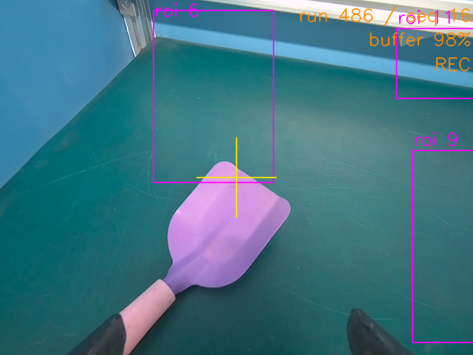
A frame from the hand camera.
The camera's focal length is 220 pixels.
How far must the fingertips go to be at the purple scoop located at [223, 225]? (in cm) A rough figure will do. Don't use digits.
Eight centimetres
